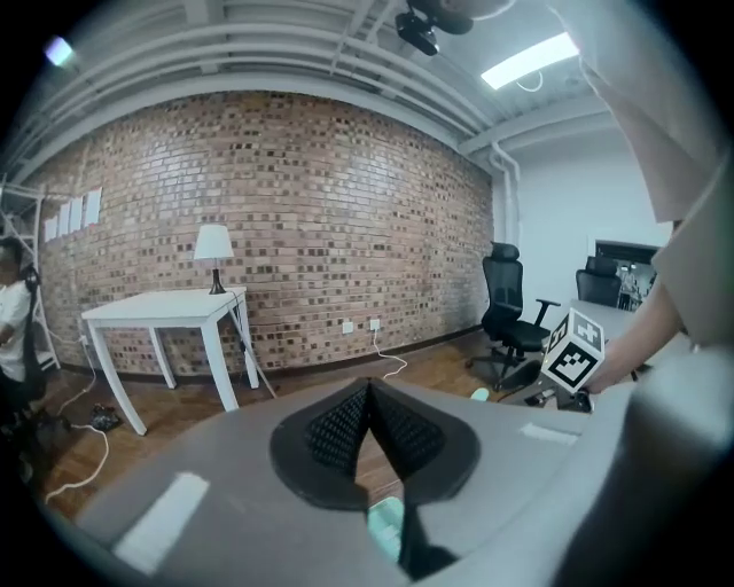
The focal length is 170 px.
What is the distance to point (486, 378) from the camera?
121.0cm

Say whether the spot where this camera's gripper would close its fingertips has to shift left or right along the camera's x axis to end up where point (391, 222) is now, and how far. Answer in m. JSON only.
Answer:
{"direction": "right", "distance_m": 0.213}

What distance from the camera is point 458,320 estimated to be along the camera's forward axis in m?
2.04

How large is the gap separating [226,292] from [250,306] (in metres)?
0.30

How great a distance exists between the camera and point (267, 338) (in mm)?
1152

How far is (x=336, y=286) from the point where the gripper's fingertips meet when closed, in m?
1.23

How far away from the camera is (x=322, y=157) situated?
1.09m

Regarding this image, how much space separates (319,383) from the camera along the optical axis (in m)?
1.22

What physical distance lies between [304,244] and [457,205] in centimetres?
172.6

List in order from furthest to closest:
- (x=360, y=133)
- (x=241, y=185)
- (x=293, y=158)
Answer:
(x=360, y=133), (x=293, y=158), (x=241, y=185)

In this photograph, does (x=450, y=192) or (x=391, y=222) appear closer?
(x=391, y=222)

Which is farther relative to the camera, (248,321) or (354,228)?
(354,228)

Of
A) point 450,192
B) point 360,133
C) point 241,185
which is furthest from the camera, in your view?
point 450,192

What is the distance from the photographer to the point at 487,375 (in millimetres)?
1253

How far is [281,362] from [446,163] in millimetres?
2601

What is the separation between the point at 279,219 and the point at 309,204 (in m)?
0.24

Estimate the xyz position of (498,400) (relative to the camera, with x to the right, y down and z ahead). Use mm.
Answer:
(952, 781, 945)

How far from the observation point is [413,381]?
127.4 cm

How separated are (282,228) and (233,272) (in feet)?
1.47

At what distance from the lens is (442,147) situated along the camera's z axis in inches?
60.87

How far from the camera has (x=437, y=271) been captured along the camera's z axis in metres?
1.74

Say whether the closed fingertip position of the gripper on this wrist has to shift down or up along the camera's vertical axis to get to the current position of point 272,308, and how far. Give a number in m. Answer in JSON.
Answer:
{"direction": "down", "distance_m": 0.063}

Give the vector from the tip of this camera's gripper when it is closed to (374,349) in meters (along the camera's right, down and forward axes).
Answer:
(0.070, 0.472, 1.447)

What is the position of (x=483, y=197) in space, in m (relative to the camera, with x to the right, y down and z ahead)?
(1.626, -1.318, 1.953)

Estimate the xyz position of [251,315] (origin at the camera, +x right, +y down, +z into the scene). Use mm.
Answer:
(-803, 164, 1084)

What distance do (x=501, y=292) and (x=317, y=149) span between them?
6.342 ft

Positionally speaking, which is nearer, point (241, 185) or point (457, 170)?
point (241, 185)
